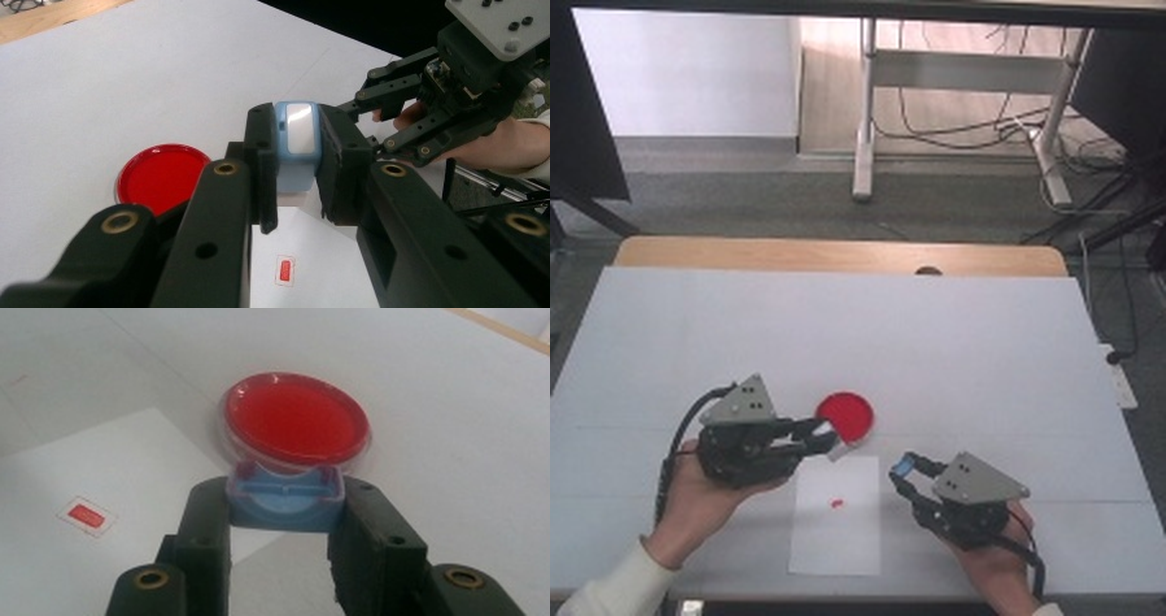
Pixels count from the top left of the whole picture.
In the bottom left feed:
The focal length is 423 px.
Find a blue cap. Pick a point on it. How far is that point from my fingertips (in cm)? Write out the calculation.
Where the fingertips would meet: at (276, 512), depth ≈ 11.2 cm
Blue cap: at (283, 497), depth ≈ 8.1 cm
Ahead = object depth − fingertip depth = 8.1 − 11.2 = -3.1 cm
Right of the fingertips ≈ -0.1 cm
Down from the fingertips ≈ -0.5 cm
Straight-line distance = √(ahead² + right² + down²) = √((-3.1)² + (-0.1)² + (-0.5)²) = 3.1 cm
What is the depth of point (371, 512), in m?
0.08
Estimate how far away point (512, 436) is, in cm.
25.7
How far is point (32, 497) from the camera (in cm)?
17.3
